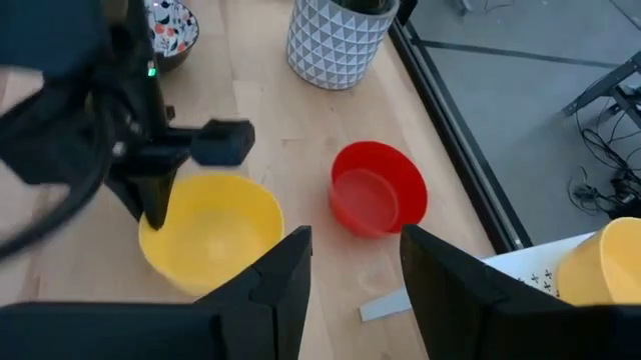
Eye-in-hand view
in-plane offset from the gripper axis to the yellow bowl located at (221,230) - 4.4 in left, 4.0 in down
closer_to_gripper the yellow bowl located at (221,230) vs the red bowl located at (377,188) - the yellow bowl
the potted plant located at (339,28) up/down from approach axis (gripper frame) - 3.6 in up
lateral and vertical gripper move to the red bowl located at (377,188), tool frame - 2.3 in right, 3.9 in down
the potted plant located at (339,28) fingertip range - 13.8 in
